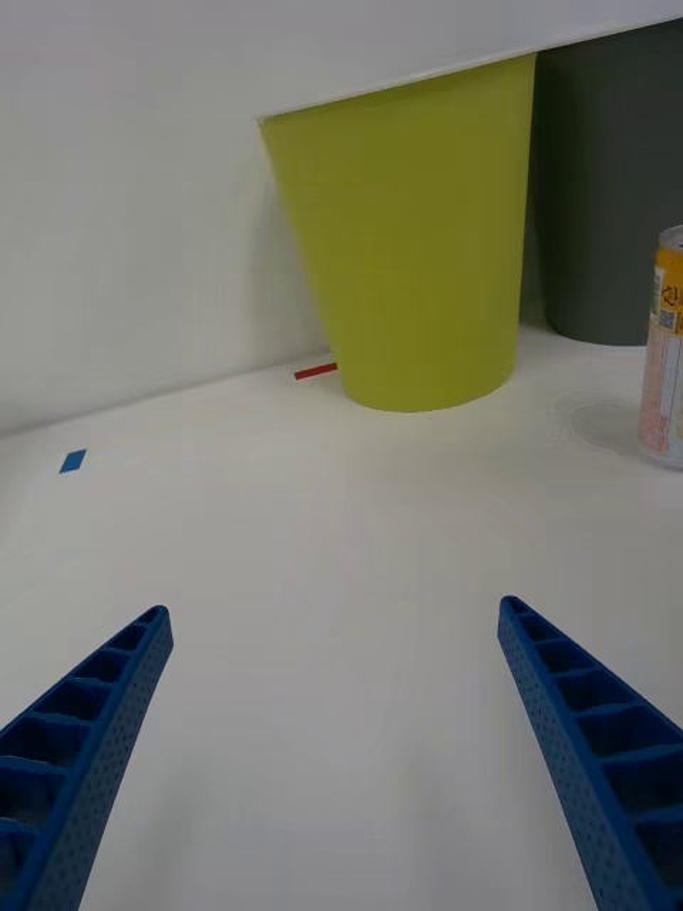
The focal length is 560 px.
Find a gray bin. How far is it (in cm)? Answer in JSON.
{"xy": [613, 187], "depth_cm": 41.5}
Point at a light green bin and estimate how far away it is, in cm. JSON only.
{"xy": [413, 244], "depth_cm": 37.9}
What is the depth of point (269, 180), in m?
0.51
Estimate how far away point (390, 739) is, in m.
0.22
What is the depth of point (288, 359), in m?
0.61
